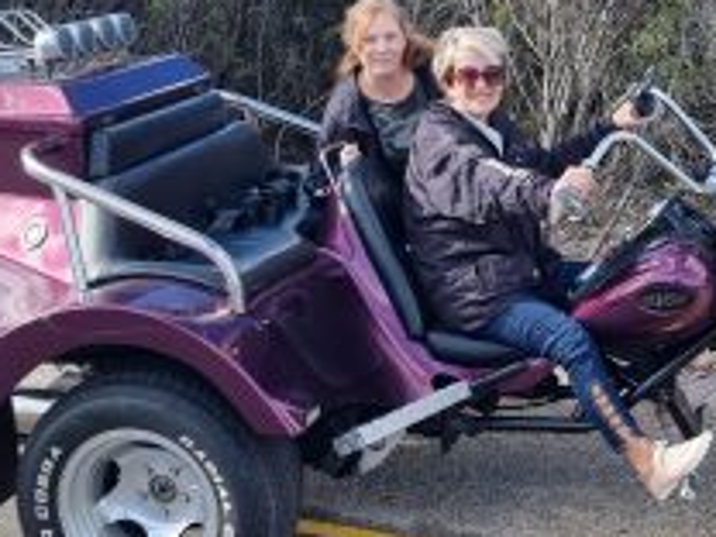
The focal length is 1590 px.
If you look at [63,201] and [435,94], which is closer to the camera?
[63,201]

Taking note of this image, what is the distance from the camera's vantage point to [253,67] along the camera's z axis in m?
18.3

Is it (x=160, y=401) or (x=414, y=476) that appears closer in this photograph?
(x=160, y=401)

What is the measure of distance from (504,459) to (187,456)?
1753 mm

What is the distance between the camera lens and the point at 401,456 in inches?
241

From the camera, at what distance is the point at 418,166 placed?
4971 millimetres

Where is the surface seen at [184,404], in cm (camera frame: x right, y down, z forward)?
(-49, 39, 461)

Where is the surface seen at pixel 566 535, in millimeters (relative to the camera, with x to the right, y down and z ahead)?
(691, 887, 5229)

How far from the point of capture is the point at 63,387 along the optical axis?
5360mm

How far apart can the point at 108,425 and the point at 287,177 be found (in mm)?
1491

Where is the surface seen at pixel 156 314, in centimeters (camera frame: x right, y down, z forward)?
(-57, 13, 461)

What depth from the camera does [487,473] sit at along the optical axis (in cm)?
588

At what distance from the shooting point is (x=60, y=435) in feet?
15.5

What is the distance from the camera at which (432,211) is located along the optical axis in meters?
4.97

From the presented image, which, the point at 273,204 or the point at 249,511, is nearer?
the point at 249,511

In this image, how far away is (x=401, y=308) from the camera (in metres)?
5.04

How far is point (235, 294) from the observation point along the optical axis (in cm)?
461

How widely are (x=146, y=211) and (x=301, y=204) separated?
2.59 feet

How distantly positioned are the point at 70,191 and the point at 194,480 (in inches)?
36.4

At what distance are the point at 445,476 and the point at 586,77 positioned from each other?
29.6 ft

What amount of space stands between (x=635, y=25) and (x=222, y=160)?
9.76 metres
